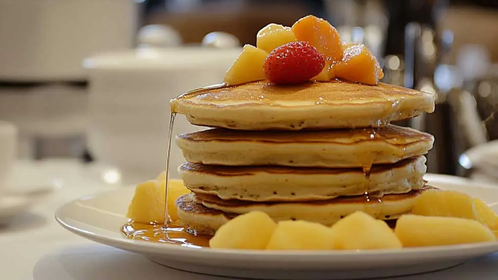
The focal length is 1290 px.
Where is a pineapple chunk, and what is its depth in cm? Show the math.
Position in the image: (302, 236)
Endpoints: (270, 239), (334, 236)
Apparent size = √((334 − 270)² + (239 − 236)²) = 64 px
Actual size ≈ 2.8 cm
Depth = focal length × actual size / apparent size = 1290 × 2.8 / 64 = 56.4 cm
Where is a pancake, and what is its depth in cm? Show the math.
Position in the image: (301, 106)
Endpoints: (171, 108), (433, 104)
Apparent size = √((433 − 171)² + (108 − 104)²) = 262 px
Actual size ≈ 12.4 cm
Depth = focal length × actual size / apparent size = 1290 × 12.4 / 262 = 61.1 cm
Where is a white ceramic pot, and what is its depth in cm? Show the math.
Position in the image: (145, 102)
Endpoints: (95, 157), (197, 47)
Apparent size = √((197 − 95)² + (157 − 47)²) = 150 px
Actual size ≈ 10.5 cm
Depth = focal length × actual size / apparent size = 1290 × 10.5 / 150 = 90.3 cm
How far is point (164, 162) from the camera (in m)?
0.903
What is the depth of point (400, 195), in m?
0.623
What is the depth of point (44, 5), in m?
1.109
